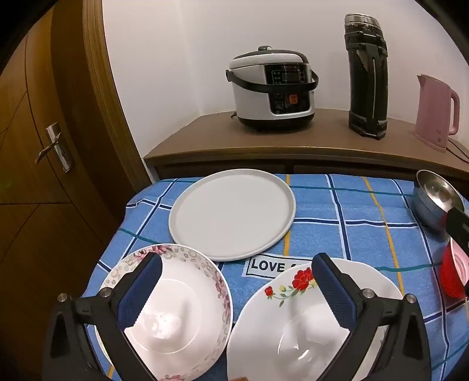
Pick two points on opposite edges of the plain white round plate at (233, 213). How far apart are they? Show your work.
True size ~ 19.9 cm
Edge pixels: (169, 230), (294, 199)
Size in the image = sqrt((294 - 169)**2 + (230 - 199)**2) = 129 px
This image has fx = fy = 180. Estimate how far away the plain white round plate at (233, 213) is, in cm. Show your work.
Depth = focal length * true size / size in the image = 180 * 19.9 / 129 = 27.8 cm
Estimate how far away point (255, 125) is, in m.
0.41
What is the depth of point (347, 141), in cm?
32.6
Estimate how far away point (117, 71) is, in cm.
27.6
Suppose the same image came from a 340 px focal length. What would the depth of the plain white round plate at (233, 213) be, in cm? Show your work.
Depth = focal length * true size / size in the image = 340 * 19.9 / 129 = 52.4 cm
